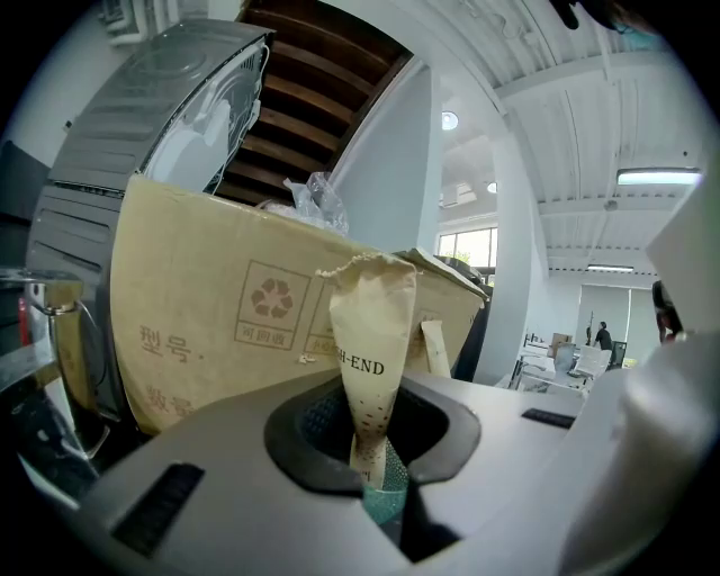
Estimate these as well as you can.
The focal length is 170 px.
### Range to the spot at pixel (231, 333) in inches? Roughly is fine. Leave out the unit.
5

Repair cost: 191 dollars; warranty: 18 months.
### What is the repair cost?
191 dollars

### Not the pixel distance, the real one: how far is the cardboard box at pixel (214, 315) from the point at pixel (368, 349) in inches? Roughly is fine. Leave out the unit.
5

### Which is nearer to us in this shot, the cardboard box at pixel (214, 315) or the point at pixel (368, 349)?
point at pixel (368, 349)

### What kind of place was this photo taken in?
It was taken indoors, in a white-walled, office-like room with ceiling lights.

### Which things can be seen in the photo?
A cardboard box, a tan paper sleeve, clear plastic wrapping, a grey metallic appliance-like object, ceiling lights and a person in the background.

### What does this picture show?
A fisheye view from a gripper shows a tan paper sleeve with dark lettering in front of a big cardboard box, with a bright white room beyond.

